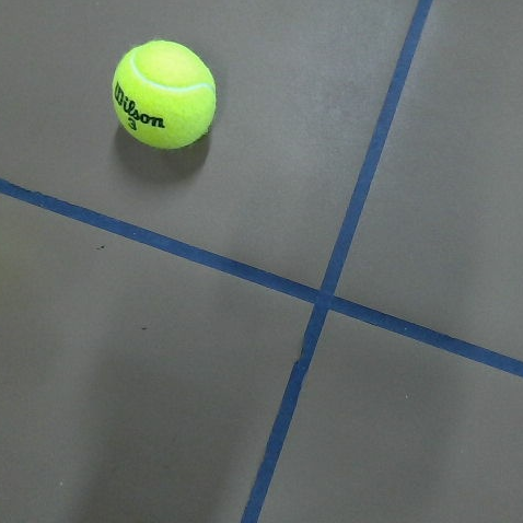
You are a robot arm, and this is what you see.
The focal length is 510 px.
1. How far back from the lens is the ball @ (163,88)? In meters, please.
0.308 m
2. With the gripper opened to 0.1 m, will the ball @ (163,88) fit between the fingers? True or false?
true
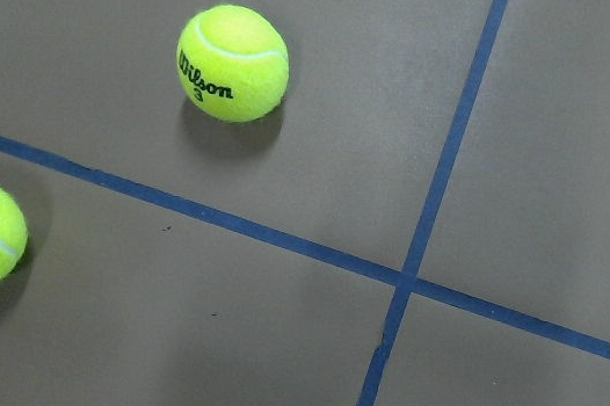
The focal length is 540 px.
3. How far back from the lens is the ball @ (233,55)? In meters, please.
0.304 m
